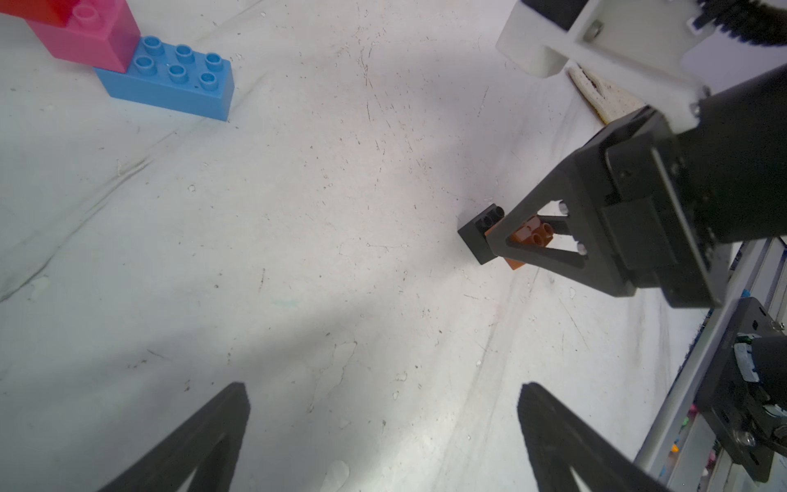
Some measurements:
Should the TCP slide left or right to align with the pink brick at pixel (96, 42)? Left
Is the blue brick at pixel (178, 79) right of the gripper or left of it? Left
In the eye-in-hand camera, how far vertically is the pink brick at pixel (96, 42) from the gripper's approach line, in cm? Up: 11.0 cm
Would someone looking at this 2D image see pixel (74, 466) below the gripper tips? Yes
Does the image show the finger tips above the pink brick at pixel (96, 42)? No
